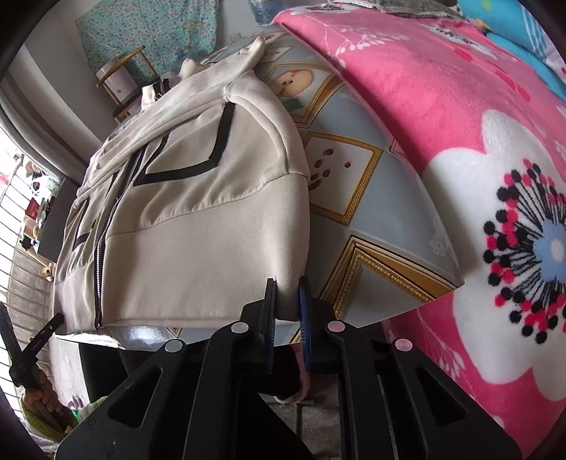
Comparing pixel (334, 340) and pixel (151, 102), the more distant object is pixel (151, 102).
From where the picture was taken, pixel (458, 238) is about 5.2 inches away.
A straight line from pixel (163, 333) to pixel (458, 238) would be 9.5 inches long.
Between pixel (269, 127) and pixel (163, 333), the greater distance from the camera belongs to pixel (269, 127).
